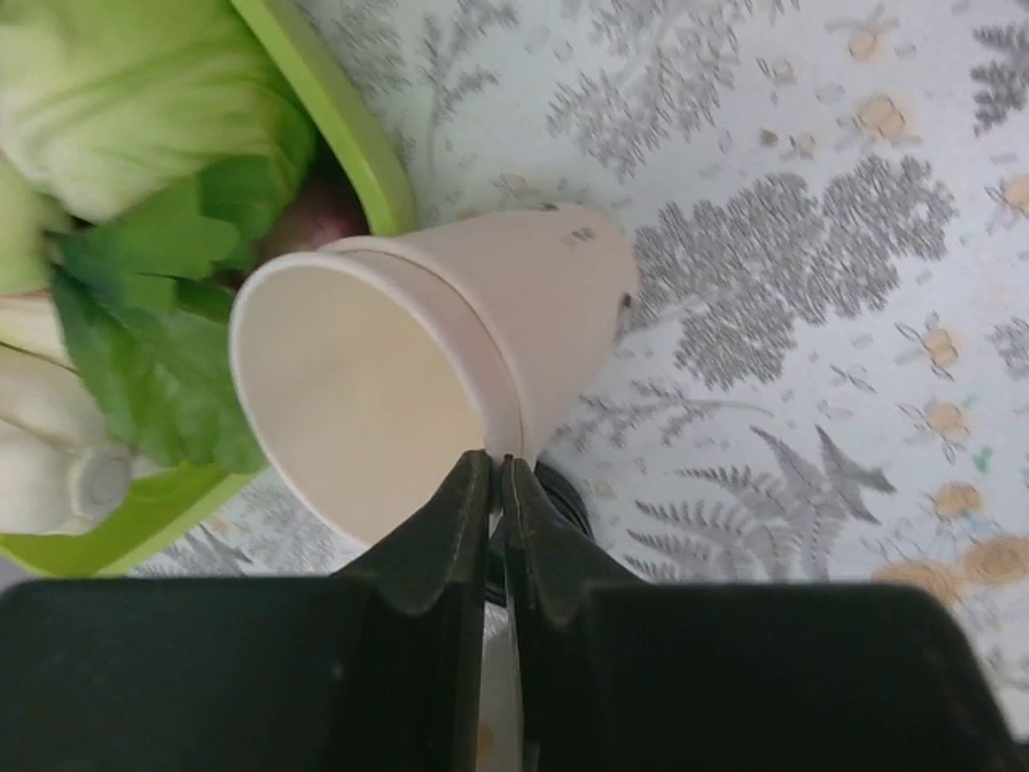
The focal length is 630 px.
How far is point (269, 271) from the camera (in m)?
0.149
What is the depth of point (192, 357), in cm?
22.6
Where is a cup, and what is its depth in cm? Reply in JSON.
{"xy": [388, 357], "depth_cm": 20.8}
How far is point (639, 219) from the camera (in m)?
0.268
